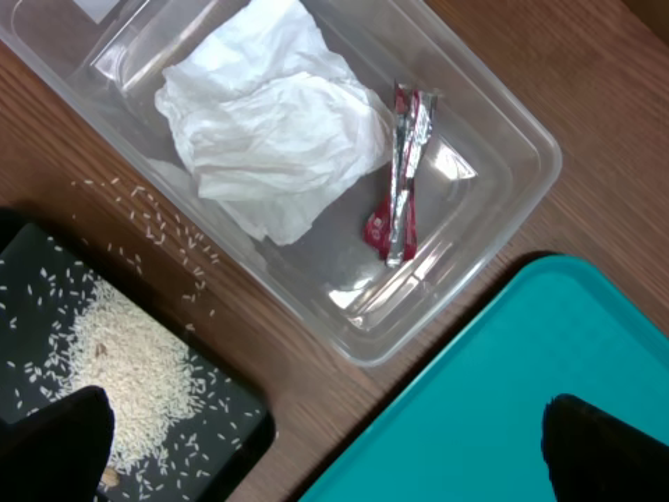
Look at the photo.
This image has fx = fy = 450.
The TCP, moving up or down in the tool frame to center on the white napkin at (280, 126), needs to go 0.010m up.
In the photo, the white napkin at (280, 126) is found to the left of the gripper.
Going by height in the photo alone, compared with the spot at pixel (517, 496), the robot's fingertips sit higher.
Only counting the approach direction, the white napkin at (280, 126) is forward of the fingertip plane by 0.264m.
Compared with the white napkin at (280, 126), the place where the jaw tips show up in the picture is lower.
